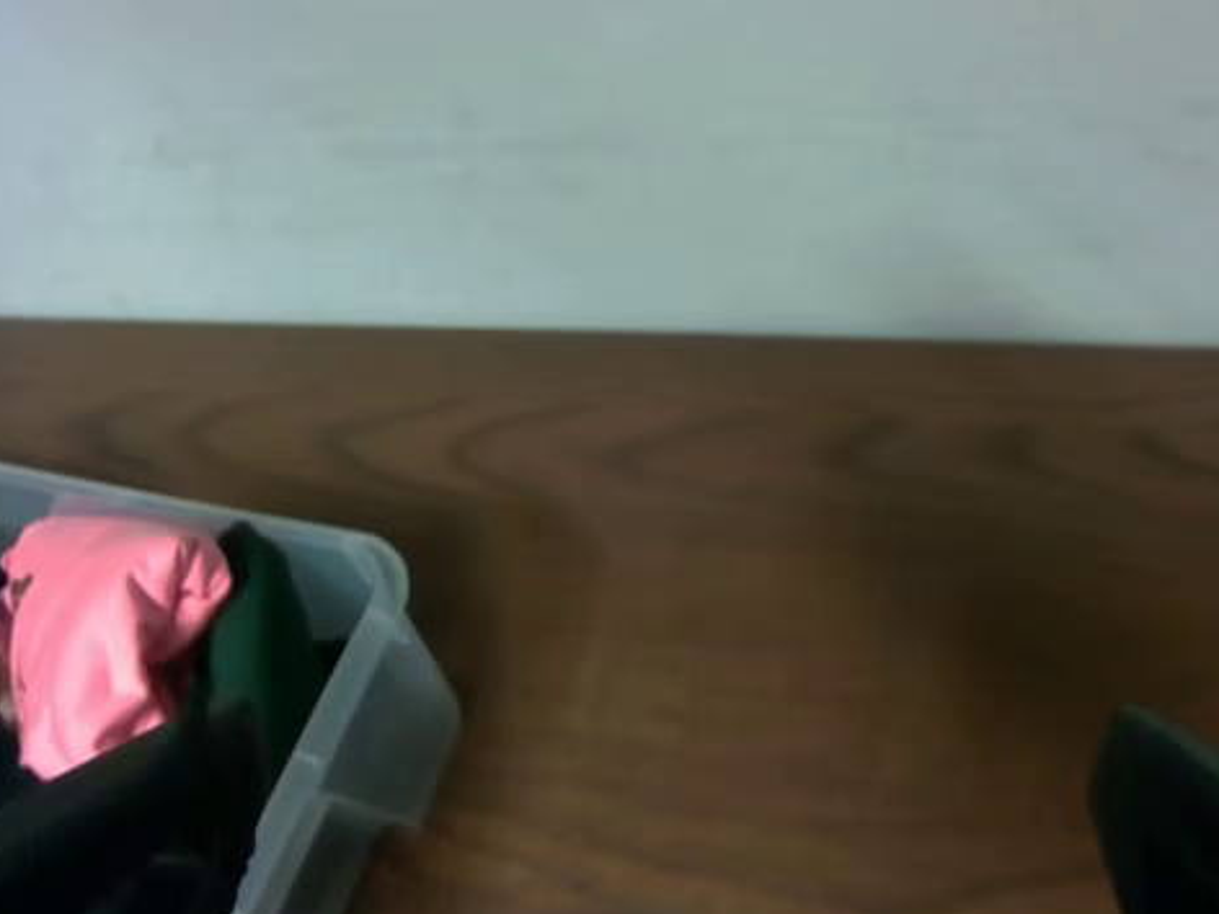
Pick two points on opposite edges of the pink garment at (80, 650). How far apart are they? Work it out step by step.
Actual size ≈ 10.2 cm
Opposite edges: (18, 756), (159, 519)
Size in the image = √((159 − 18)² + (756 − 519)²) = 276 px
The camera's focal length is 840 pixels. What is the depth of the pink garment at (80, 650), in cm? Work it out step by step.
Distance from the camera = focal length × actual size / size in the image = 840 × 10.2 / 276 = 31.0 cm
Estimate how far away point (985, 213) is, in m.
0.468
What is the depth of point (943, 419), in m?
0.501
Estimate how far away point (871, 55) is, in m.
0.410
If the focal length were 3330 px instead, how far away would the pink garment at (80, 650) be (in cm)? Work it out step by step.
Distance from the camera = focal length × actual size / size in the image = 3330 × 10.2 / 276 = 123.1 cm
